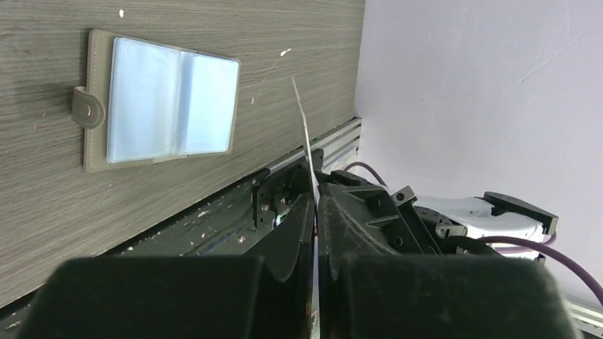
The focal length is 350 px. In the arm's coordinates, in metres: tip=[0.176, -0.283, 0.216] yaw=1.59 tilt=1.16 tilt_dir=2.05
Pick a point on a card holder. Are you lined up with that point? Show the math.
Card holder: at (155, 105)
Where the gripper would land if it went straight down: (41, 126)
Gap right in the image: about 0.080 m
Gap up in the image: about -0.007 m (measured in the arm's xy plane; from this camera angle, the point appears above the landing spot)
Image right, in the arm's axes = (cos(yaw), sin(yaw)) = (cos(1.59), sin(1.59)) = (-0.019, 1.000)
Image up, in the arm's axes = (-sin(yaw), cos(yaw)) = (-1.000, -0.019)
Move = gap right * image right + gap up * image up = 0.080 * (-0.019, 1.000) + (-0.007) * (-1.000, -0.019) = (0.005, 0.080) m
Target = tip + move = (0.176, -0.283) + (0.005, 0.080) = (0.181, -0.203) m
Distance to move = sqrt(0.005^2 + 0.080^2) = 0.080 m
Lined up (within 0.02 m)? 0.080 >= 0.02, so no
